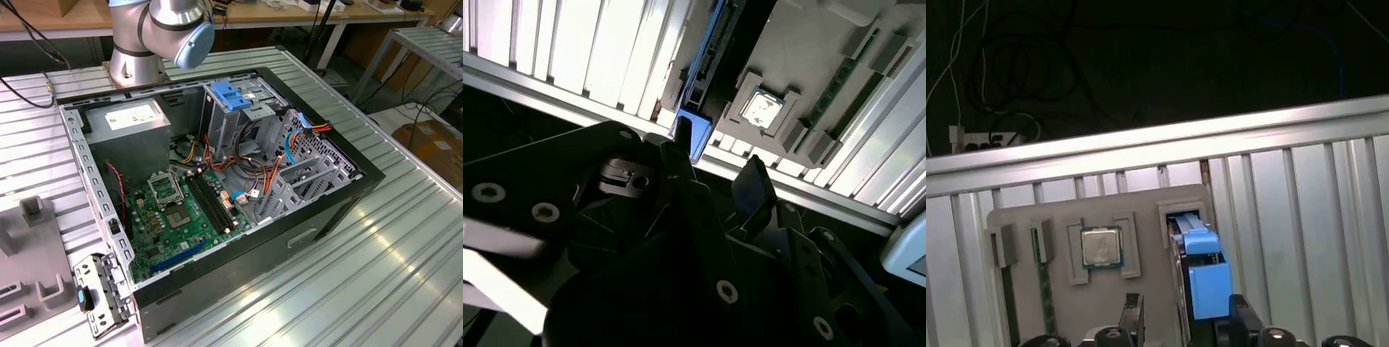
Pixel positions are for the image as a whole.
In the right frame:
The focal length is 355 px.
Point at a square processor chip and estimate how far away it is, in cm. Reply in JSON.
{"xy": [1101, 245], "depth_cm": 31.5}
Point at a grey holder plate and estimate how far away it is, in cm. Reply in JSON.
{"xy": [1148, 210], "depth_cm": 32.7}
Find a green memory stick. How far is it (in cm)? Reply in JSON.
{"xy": [1045, 282], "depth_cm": 31.5}
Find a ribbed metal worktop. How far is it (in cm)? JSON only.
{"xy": [1327, 221], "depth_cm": 33.6}
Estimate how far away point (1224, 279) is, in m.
0.176
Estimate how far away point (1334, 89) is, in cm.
117.5
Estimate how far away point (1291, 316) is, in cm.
33.6
